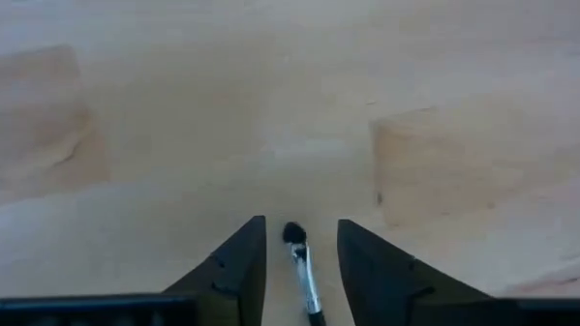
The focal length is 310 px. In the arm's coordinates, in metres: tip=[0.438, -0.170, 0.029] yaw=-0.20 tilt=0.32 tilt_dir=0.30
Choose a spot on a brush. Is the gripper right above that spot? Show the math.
Brush: at (295, 236)
Going straight down, the gripper lands at: (292, 217)
Gap right in the image ~ 0.000 m
Gap up in the image ~ -0.007 m
Image right, in the arm's axes = (cos(yaw), sin(yaw)) = (cos(-0.20), sin(-0.20)) = (0.980, -0.199)
Image up, in the arm's axes = (-sin(yaw), cos(yaw)) = (0.199, 0.980)
Move = gap right * image right + gap up * image up = 0.000 * (0.980, -0.199) + (-0.007) * (0.199, 0.980) = (-0.001, -0.007) m
New position = tip + move = (0.438, -0.170) + (-0.001, -0.007) = (0.437, -0.177) m
Length of the move = sqrt((-0.001)**2 + (-0.007)**2) = 0.007 m
Lined up (within 0.02 m)? 0.007 < 0.02, so yes
